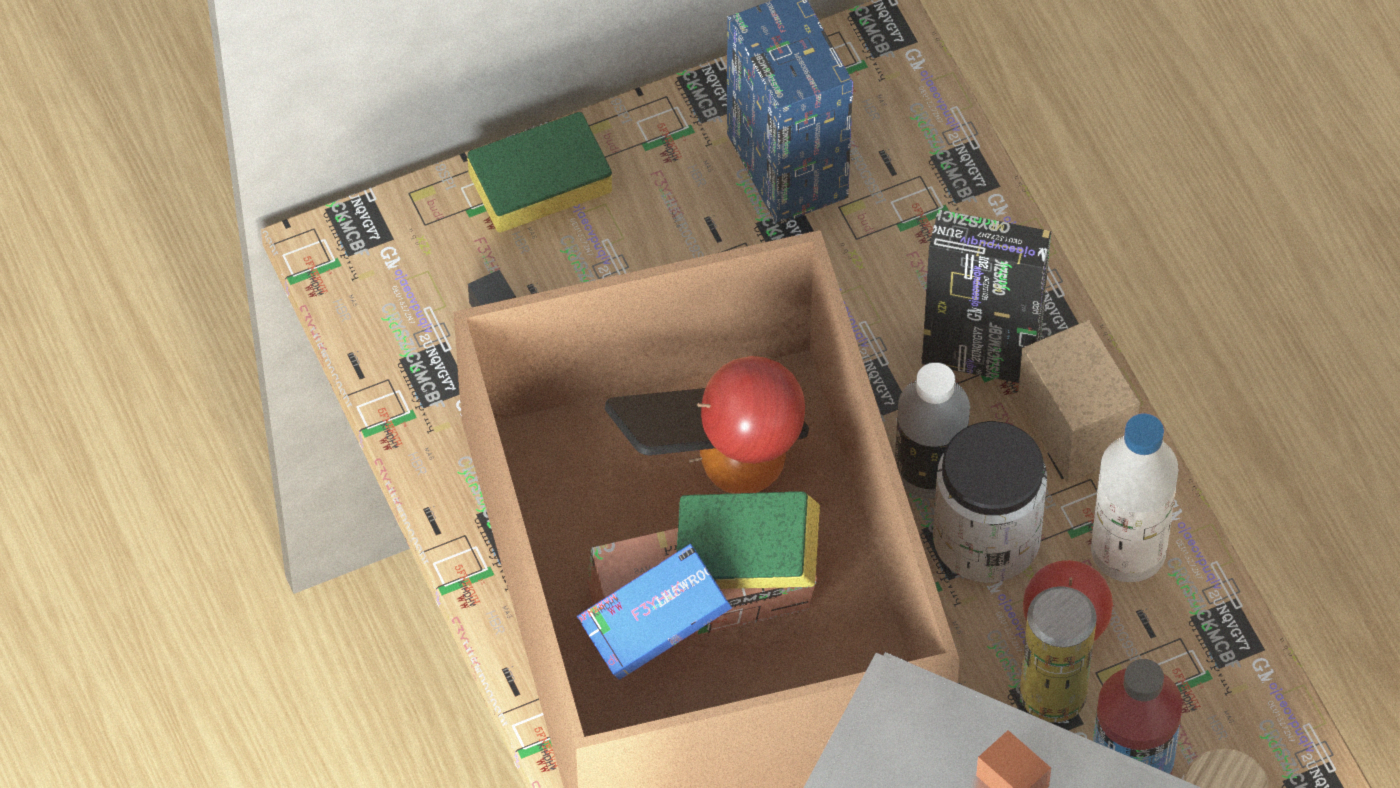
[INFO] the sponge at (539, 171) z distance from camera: 4.6 m
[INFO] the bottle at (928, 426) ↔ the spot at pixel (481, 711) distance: 0.9 m
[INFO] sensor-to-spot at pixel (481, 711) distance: 5.1 m
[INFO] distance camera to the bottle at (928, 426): 4.4 m
